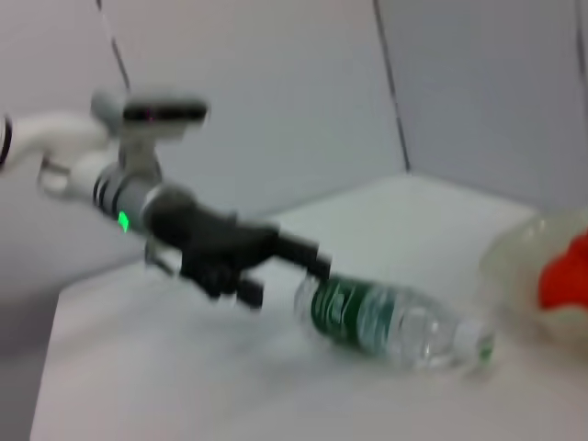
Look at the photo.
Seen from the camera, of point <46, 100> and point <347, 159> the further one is point <347, 159>.
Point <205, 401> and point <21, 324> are fifty centimetres apart.
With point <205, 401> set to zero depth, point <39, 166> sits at thirty-three centimetres.
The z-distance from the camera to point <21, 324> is eighty-four centimetres.
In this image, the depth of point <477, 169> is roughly seventy-seven centimetres.
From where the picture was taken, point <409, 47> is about eighty-three centimetres away.
